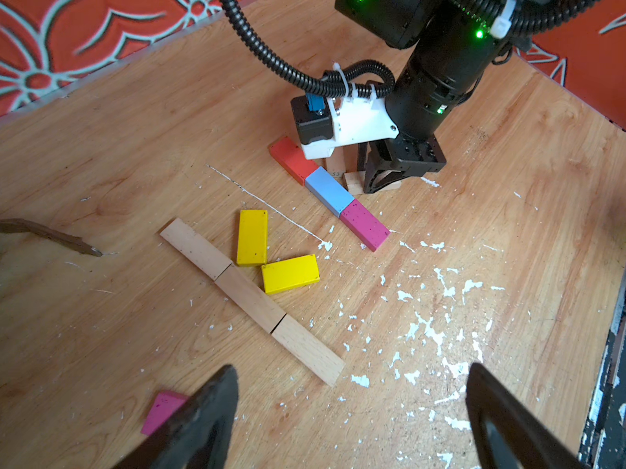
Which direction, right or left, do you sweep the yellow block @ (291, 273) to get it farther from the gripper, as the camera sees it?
left

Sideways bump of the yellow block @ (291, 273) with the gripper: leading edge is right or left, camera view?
left

